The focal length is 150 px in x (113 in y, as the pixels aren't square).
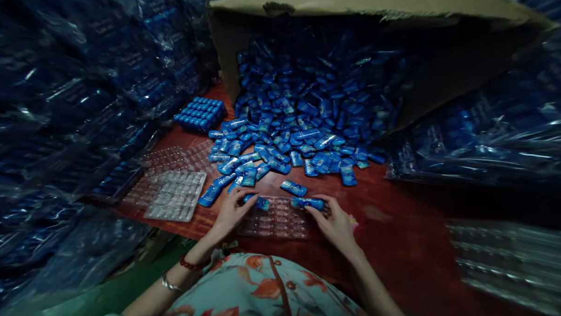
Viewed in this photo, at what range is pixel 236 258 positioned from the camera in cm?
28.6

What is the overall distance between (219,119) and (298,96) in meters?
0.295

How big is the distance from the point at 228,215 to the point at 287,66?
56.7cm

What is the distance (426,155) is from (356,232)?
0.281m

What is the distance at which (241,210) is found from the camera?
296mm

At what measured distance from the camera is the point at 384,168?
49.0 cm

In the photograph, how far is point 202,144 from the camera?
0.462m

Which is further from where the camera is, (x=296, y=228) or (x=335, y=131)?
(x=335, y=131)

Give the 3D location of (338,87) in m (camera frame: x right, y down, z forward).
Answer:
(0.166, -0.277, 0.455)

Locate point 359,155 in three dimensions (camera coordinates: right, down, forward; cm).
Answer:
(22.9, -1.1, 46.8)

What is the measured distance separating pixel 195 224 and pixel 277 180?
0.263 metres

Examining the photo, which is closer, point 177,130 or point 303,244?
point 303,244

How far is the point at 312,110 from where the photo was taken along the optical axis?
460 mm

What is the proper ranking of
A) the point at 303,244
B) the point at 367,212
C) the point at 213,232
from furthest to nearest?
the point at 367,212
the point at 303,244
the point at 213,232

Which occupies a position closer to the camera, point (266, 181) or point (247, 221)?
point (247, 221)

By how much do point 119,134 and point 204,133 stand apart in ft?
0.732

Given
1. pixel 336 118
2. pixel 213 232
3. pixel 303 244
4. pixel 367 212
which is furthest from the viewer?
pixel 336 118

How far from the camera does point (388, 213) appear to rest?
42.1 cm

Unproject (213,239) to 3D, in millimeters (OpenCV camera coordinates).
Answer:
(-122, 195, 251)

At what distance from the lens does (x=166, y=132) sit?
475 millimetres

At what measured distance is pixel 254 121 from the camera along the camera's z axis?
48.1 cm

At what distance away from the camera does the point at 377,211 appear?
41.9 centimetres

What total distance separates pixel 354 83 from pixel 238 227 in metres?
0.587
